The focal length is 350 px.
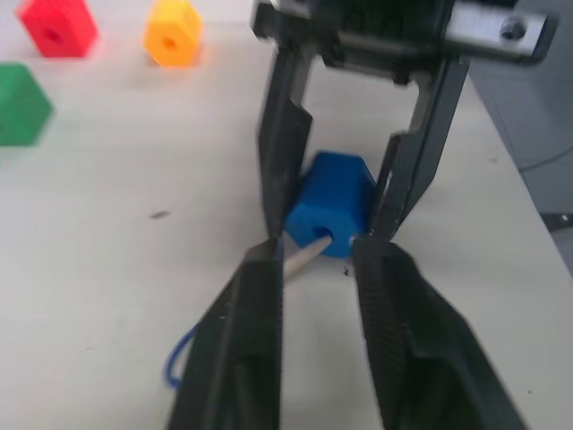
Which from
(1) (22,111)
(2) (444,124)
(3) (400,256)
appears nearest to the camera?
(3) (400,256)

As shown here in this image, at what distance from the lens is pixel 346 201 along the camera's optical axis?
4.64 inches

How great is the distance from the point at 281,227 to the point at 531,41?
0.293 ft

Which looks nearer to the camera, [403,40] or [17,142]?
[403,40]

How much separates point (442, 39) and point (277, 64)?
5.0 cm

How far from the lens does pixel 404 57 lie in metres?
0.11

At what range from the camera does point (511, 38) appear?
0.10m

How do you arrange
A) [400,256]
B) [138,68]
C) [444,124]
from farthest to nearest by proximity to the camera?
[138,68], [444,124], [400,256]

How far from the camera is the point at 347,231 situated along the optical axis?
11.9 centimetres

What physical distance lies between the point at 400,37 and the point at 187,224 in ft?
0.34

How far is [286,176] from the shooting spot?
11.7 cm

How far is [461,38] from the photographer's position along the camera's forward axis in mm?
96

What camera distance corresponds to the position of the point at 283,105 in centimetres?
11.4

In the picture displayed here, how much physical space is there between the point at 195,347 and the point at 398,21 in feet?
0.32

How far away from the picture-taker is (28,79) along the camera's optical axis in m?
0.17

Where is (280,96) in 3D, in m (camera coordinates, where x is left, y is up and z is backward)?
(0.002, 0.038, -0.114)

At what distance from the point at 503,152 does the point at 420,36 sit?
0.360 ft

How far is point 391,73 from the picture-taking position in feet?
0.39

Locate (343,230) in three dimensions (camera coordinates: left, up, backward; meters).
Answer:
(-0.020, -0.006, -0.120)

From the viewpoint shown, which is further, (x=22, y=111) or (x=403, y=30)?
(x=22, y=111)

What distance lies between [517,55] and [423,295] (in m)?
0.07

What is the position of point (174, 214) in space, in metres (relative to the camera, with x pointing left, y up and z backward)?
(0.048, -0.001, -0.150)

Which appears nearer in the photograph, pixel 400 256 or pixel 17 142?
pixel 400 256
